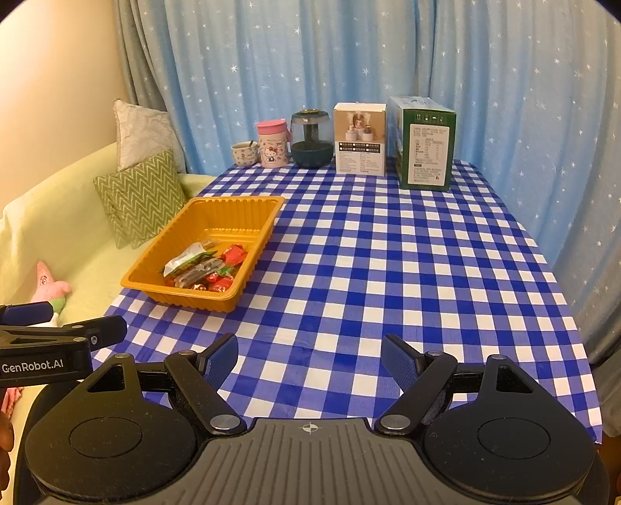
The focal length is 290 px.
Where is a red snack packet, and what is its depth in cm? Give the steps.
Position in the image: (233, 255)
Edge pixels: (225, 264), (241, 247)
Size in the image = √((241 - 225)² + (264 - 247)²) = 23 px
Physical size ≈ 4.0 cm
Distance from the camera = focal length · physical size / size in the image = 290 · 4.0 / 23 = 50.4 cm
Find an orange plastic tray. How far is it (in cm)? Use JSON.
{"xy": [231, 220], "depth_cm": 57.6}
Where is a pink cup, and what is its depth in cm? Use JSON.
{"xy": [274, 135], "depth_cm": 78.2}
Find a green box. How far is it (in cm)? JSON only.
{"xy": [421, 127], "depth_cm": 55.3}
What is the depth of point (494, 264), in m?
0.441
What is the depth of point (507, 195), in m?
0.833
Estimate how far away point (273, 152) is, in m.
0.809
